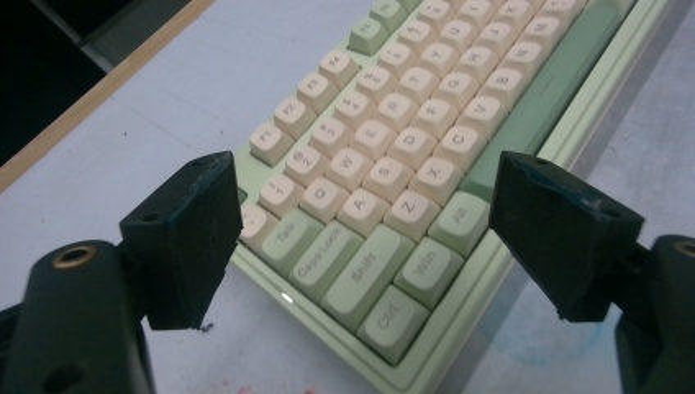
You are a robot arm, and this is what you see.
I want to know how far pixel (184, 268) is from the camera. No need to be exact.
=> 7 centimeters
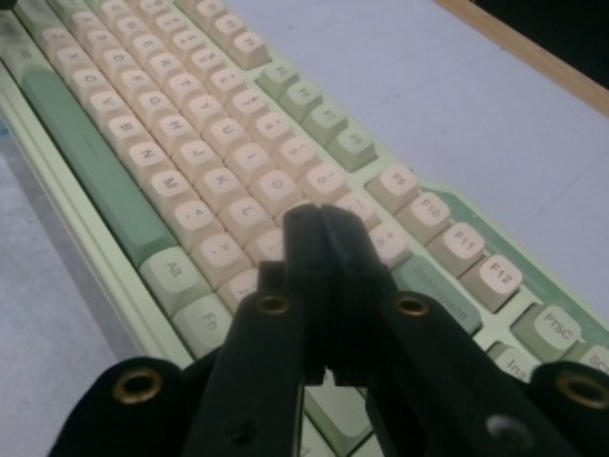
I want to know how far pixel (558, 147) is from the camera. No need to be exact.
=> 30 centimeters
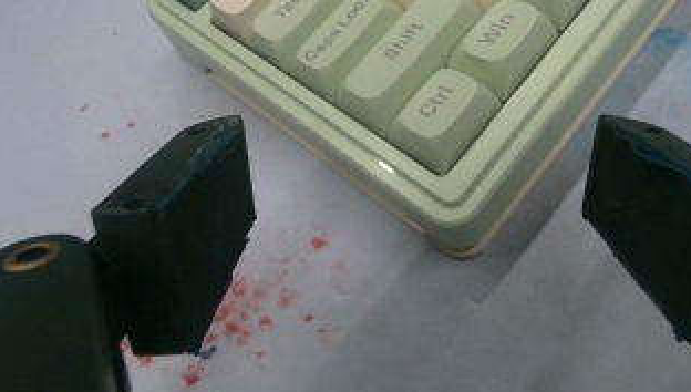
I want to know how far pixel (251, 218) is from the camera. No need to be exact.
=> 11 centimeters
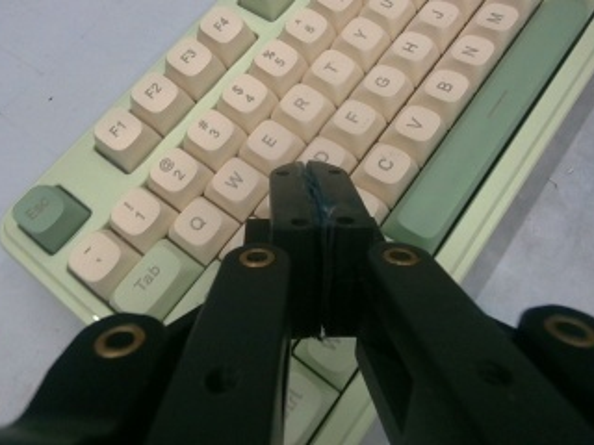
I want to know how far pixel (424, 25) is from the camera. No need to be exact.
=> 15 centimeters
